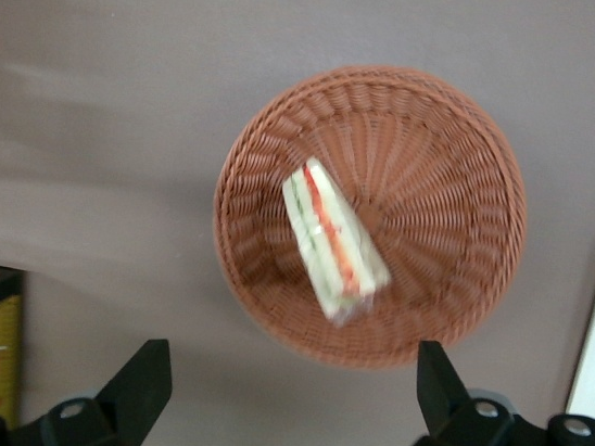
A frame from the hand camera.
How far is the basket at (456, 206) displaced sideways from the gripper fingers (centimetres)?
right: 14.4
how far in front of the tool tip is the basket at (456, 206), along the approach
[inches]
10.7
